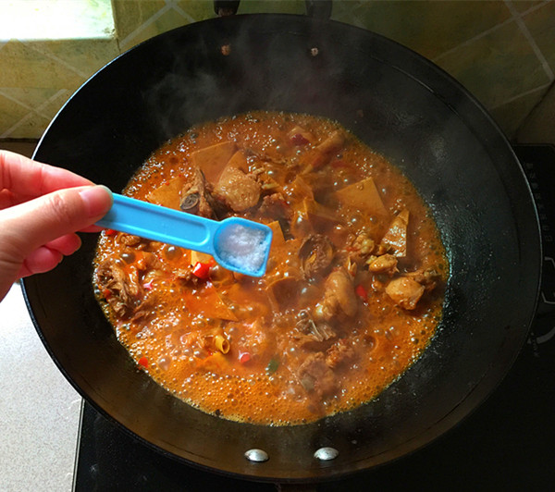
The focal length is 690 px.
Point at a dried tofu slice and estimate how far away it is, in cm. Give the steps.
Position in the image: (363, 197)
Endpoints: (339, 190), (387, 211)
Apparent size = √((387 - 339)² + (211 - 190)²) = 52 px
True size ≈ 3.5 cm
Depth = focal length · true size / apparent size = 690 · 3.5 / 52 = 46.4 cm
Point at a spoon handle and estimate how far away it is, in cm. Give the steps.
Position in the image: (160, 224)
Endpoints: (109, 211), (212, 237)
Apparent size = √((212 - 109)² + (237 - 211)²) = 106 px
True size ≈ 5.6 cm
Depth = focal length · true size / apparent size = 690 · 5.6 / 106 = 36.5 cm
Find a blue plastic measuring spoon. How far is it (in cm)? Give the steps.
Position in the image: (194, 232)
Endpoints: (109, 210), (268, 252)
Apparent size = √((268 - 109)² + (252 - 210)²) = 164 px
True size ≈ 9.0 cm
Depth = focal length · true size / apparent size = 690 · 9.0 / 164 = 37.9 cm
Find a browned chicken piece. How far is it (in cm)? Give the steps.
Position in the image: (119, 288)
Endpoints: (104, 262), (132, 312)
Apparent size = √((132 - 104)² + (312 - 262)²) = 57 px
True size ≈ 3.6 cm
Depth = focal length · true size / apparent size = 690 · 3.6 / 57 = 43.6 cm
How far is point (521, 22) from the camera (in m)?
0.43
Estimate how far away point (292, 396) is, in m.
0.42
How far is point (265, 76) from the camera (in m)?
0.47
